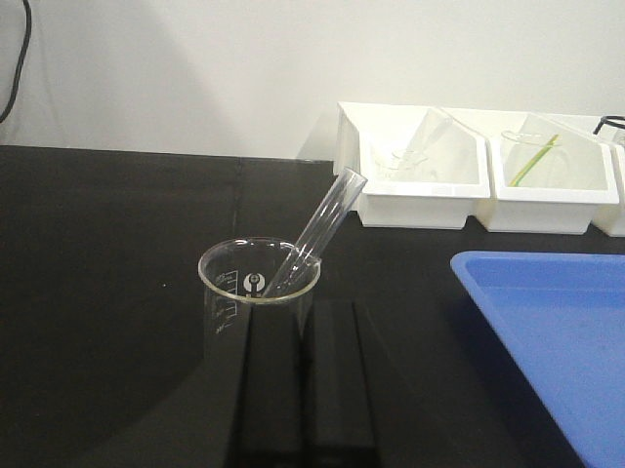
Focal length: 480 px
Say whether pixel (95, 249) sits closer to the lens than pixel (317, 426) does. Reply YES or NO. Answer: NO
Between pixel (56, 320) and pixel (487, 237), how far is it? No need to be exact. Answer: ~48 cm
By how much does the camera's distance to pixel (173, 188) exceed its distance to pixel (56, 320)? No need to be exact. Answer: ~27 cm
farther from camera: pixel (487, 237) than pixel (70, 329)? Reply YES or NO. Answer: YES
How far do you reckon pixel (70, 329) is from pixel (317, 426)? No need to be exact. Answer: ~37 cm
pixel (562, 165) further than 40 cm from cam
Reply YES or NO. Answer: YES
